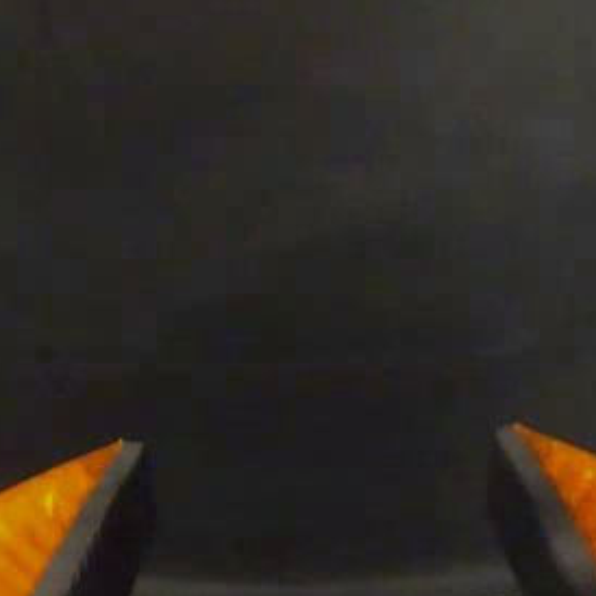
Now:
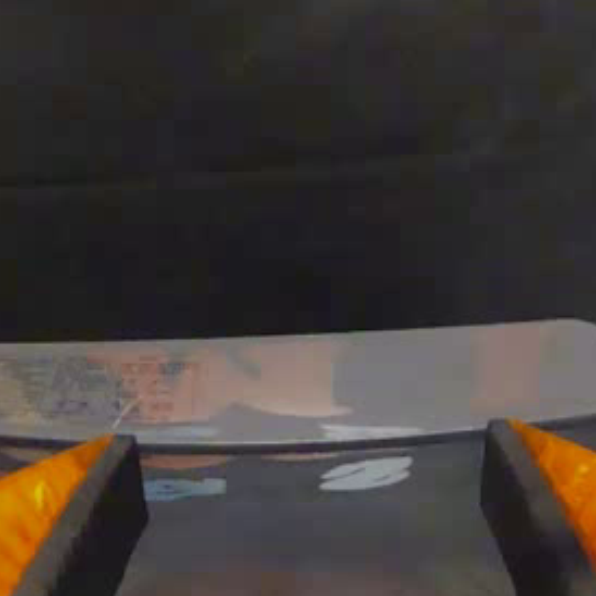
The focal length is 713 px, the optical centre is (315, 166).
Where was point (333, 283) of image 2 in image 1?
[340, 458]
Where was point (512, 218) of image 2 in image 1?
[546, 398]
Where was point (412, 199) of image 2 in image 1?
[437, 385]
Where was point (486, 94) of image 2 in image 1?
[537, 283]
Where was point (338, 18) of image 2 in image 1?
[369, 204]
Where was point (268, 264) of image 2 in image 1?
[268, 441]
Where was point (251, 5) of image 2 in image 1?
[259, 186]
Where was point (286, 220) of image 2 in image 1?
[290, 404]
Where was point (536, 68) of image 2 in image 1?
out of view
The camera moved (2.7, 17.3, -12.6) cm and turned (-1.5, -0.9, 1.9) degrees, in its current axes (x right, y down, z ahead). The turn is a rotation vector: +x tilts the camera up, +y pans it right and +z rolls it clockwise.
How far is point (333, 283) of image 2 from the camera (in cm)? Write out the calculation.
In image 1: (340, 458)
Lens distortion: too large to triangulate
Estimated depth ≈ 82.0 cm
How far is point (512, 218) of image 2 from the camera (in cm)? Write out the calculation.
In image 1: (546, 398)
Lens distortion: too large to triangulate
Estimated depth ≈ 78.2 cm
